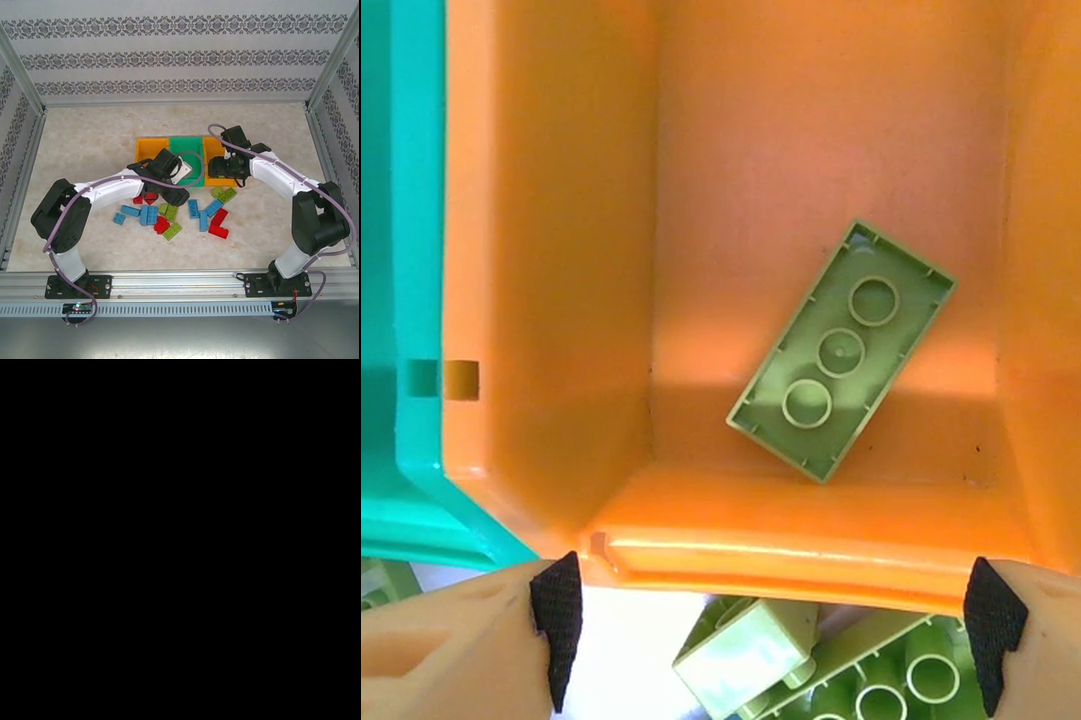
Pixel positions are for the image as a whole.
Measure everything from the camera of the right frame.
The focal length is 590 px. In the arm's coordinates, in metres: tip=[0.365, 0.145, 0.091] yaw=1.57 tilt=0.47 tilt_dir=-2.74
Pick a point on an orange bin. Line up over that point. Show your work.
Orange bin: at (783, 540)
Going straight down, the gripper lands at: (806, 516)
Offset right in the picture ≈ -0.004 m
Offset up in the picture ≈ -0.004 m
Picture right, in the arm's axes = (cos(yaw), sin(yaw)) = (cos(1.57), sin(1.57)) = (0.001, 1.000)
Picture up, in the arm's axes = (-sin(yaw), cos(yaw)) = (-1.000, 0.001)
Move = offset right × picture right + offset up × picture up = -0.004 × (0.001, 1.000) + (-0.004) × (-1.000, 0.001) = (0.004, -0.004) m
New position = tip + move = (0.365, 0.145) + (0.004, -0.004) = (0.369, 0.141) m
Length of the move = √(0.004² + (-0.004)²) = 0.006 m
Lined up already (within 0.02 m)? 0.006 < 0.02, so yes
